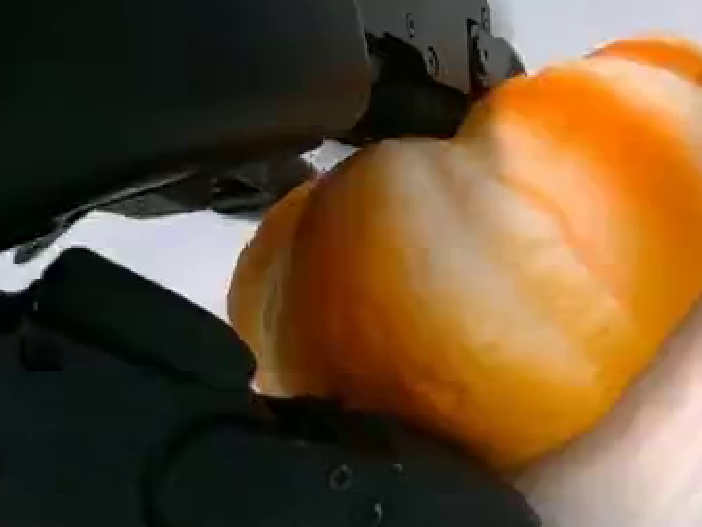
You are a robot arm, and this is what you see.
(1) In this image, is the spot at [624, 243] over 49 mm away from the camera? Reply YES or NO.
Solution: YES
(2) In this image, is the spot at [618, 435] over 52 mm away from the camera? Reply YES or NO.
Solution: YES
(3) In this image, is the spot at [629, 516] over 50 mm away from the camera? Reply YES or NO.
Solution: YES
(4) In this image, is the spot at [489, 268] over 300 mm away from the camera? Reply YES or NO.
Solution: NO
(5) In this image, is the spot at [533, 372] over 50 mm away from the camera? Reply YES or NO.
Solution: YES
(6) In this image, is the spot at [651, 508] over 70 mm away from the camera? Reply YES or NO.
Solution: YES
